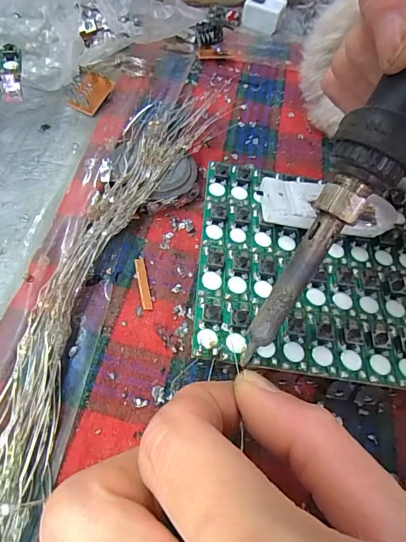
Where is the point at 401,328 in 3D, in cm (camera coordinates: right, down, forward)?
(6.8, 1.9, 15.2)

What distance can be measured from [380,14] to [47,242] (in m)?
0.130

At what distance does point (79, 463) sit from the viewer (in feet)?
0.401

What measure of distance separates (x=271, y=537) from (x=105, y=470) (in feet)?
0.123

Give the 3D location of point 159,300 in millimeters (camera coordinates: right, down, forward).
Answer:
(-17, 11, 156)

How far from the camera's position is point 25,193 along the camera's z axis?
0.571 ft

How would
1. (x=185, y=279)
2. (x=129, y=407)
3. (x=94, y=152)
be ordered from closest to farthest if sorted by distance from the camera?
1. (x=129, y=407)
2. (x=185, y=279)
3. (x=94, y=152)

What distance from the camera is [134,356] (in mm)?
143

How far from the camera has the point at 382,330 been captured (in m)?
0.150

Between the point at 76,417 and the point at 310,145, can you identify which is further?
the point at 310,145

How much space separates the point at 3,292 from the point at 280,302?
10.2 centimetres

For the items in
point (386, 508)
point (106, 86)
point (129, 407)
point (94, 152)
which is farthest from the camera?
point (106, 86)

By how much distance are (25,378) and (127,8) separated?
0.640ft

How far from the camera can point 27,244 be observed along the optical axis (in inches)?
6.33

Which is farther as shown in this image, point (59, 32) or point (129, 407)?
point (59, 32)

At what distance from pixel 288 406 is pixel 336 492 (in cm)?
2.1

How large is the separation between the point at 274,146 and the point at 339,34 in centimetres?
5.6

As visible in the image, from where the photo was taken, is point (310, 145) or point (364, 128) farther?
point (310, 145)

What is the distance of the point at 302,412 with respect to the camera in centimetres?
10.6

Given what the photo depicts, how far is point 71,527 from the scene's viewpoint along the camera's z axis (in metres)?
0.075

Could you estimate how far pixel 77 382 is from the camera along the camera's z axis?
0.441 ft

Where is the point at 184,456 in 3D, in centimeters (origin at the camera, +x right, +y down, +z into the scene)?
(-0.4, 3.5, 8.0)

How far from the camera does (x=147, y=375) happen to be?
0.140 meters
